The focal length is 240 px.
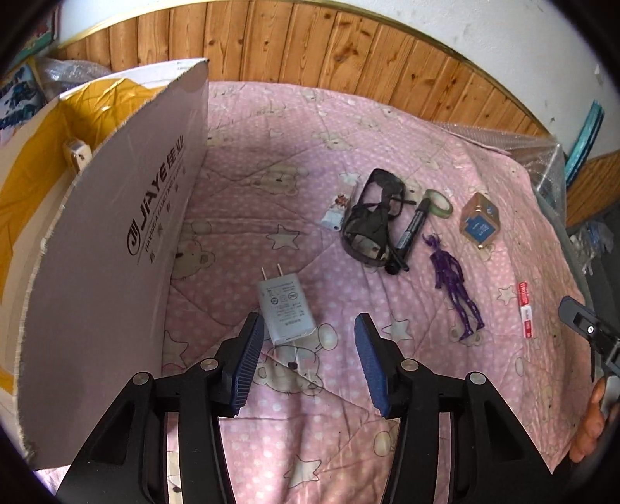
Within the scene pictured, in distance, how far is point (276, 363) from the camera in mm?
151

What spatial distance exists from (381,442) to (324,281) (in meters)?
0.137

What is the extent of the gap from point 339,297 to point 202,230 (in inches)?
5.15

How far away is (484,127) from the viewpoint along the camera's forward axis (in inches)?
19.27

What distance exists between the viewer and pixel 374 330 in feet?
0.333

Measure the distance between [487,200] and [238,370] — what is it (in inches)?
13.75

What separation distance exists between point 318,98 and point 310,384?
49.5 centimetres

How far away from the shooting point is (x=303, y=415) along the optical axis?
133mm

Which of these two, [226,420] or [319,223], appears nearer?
[226,420]

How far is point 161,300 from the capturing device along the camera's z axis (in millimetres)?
140

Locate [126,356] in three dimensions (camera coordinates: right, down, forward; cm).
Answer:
(-8.6, 4.7, 8.3)

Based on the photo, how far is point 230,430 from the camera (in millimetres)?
118

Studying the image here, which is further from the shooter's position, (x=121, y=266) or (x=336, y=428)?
(x=336, y=428)

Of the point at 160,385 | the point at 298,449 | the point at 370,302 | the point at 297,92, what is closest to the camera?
the point at 160,385

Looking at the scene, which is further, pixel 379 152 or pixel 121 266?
pixel 379 152

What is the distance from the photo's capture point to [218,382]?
71 mm

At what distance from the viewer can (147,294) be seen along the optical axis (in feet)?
0.381

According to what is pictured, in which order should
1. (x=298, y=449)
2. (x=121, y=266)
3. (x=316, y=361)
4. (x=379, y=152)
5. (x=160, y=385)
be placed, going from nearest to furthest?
1. (x=160, y=385)
2. (x=121, y=266)
3. (x=298, y=449)
4. (x=316, y=361)
5. (x=379, y=152)

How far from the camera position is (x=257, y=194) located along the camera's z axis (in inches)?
9.17

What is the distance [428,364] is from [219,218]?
0.224 metres

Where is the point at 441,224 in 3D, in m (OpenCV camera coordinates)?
(0.172, -0.041, 0.269)

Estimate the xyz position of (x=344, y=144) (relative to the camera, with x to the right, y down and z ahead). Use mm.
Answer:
(55, -165, 322)

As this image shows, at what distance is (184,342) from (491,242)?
37.9cm
